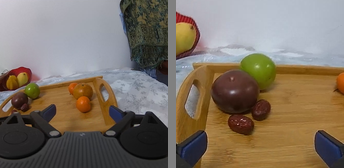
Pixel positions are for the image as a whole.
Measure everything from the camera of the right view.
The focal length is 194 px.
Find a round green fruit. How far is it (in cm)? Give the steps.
Location: (258, 70)
Edge pixels: (248, 55), (273, 82)
Size in the image = √((273 - 248)² + (82 - 55)²) = 37 px
Real size ≈ 5.8 cm
Depth = focal length · real size / size in the image = 194 · 5.8 / 37 = 30.4 cm
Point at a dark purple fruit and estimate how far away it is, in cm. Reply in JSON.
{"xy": [234, 94], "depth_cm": 23.8}
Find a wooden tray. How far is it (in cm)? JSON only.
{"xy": [289, 155], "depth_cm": 19.9}
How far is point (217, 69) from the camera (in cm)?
35.9
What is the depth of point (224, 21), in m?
0.611
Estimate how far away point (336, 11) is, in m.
0.646
